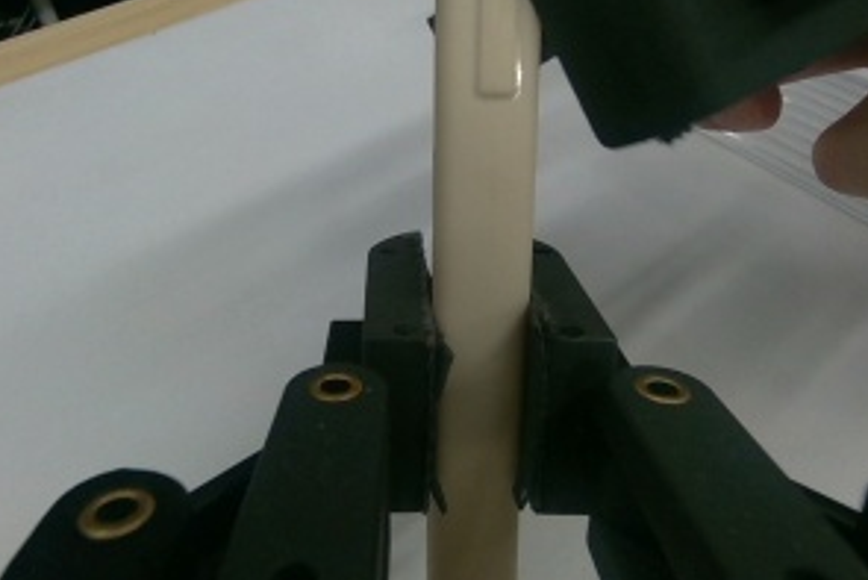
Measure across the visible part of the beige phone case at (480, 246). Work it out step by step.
Physical size ≈ 1.2 cm
Edges: (433, 246), (530, 248)
Apparent size = sqrt((530 - 433)^2 + (248 - 246)^2) = 97 px
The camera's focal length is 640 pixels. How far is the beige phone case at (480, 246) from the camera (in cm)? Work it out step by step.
Depth = focal length * physical size / apparent size = 640 * 1.2 / 97 = 7.9 cm
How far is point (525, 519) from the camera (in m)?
0.17
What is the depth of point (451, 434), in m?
0.09
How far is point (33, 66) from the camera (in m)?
0.37
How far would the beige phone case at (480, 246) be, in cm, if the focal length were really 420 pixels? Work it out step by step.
Depth = focal length * physical size / apparent size = 420 * 1.2 / 97 = 5.2 cm
